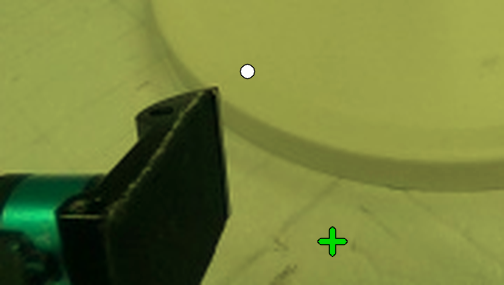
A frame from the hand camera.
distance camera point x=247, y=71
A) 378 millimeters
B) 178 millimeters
B
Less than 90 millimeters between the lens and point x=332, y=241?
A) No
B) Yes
A
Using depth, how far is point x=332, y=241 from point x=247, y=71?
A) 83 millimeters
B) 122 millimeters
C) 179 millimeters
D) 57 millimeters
D
